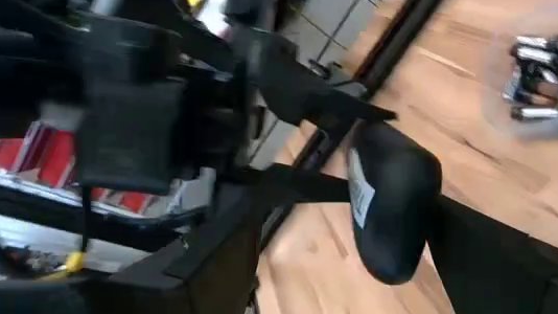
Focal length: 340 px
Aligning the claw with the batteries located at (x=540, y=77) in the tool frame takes 0.239 m right and 0.000 m up.
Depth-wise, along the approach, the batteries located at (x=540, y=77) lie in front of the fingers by 0.280 m.
